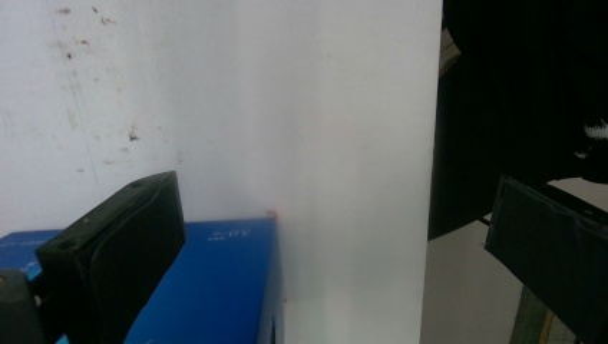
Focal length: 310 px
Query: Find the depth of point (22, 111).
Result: ~252 mm.
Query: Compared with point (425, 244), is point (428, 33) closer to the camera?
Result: Yes.
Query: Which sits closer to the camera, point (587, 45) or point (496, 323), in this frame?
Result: Point (587, 45).
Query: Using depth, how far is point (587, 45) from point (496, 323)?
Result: ~1204 mm.
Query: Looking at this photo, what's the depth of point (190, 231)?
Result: ~266 mm.
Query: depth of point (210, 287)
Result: ~193 mm.
